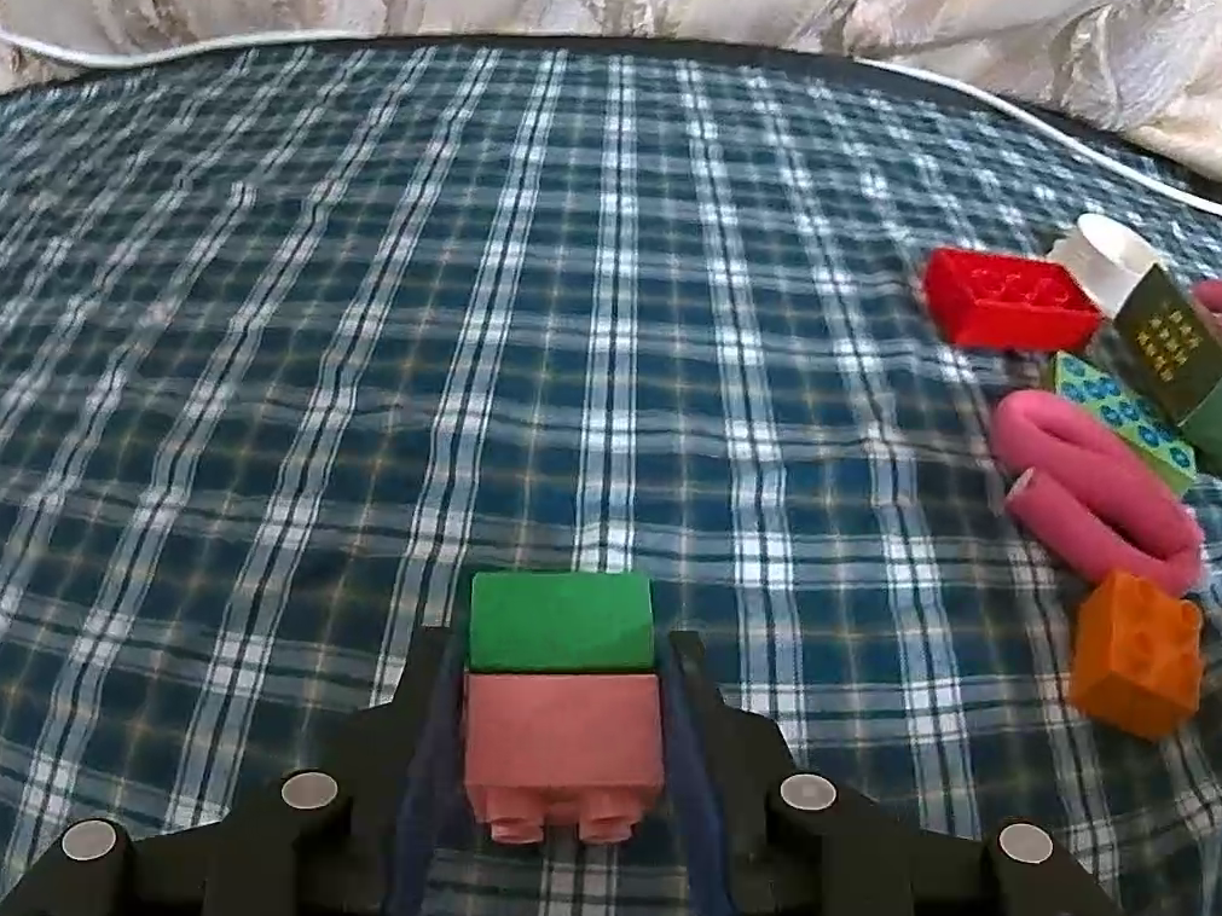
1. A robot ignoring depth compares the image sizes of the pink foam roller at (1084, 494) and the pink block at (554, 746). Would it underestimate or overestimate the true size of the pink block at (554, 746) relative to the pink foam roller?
overestimate
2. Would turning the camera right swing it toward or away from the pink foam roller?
toward
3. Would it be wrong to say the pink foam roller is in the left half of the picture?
yes
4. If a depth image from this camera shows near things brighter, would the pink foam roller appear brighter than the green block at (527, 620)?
no
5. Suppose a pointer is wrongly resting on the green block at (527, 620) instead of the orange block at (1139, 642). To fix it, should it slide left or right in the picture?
right
